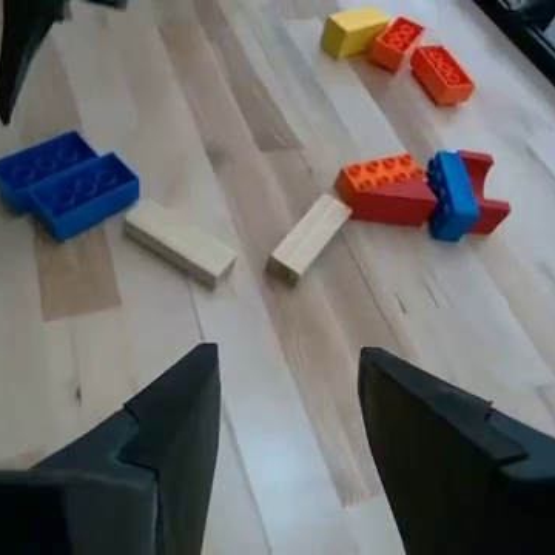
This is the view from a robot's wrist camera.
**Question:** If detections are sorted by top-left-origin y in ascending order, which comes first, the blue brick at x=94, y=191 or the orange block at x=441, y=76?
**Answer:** the orange block

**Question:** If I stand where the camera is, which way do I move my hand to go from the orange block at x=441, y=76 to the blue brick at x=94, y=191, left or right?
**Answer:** left

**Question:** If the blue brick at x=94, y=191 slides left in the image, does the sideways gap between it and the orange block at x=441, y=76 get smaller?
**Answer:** no

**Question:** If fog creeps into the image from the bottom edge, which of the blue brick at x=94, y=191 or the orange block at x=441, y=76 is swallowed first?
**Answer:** the blue brick

